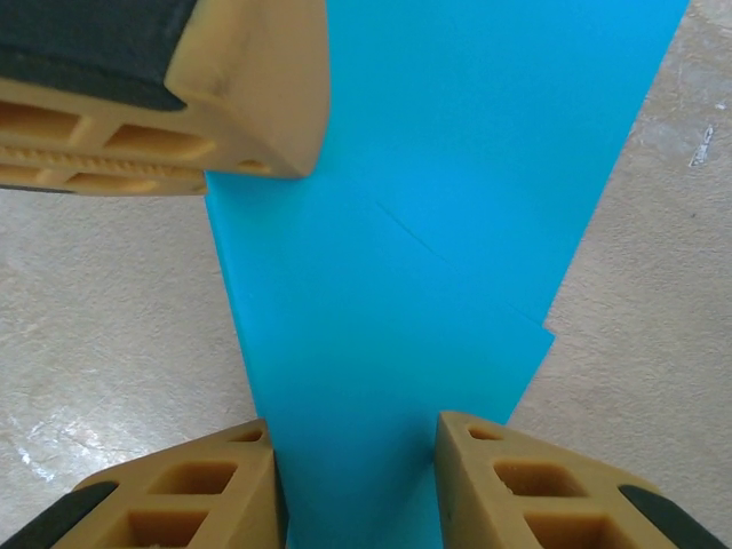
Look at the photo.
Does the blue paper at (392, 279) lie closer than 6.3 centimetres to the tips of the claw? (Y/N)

Y.

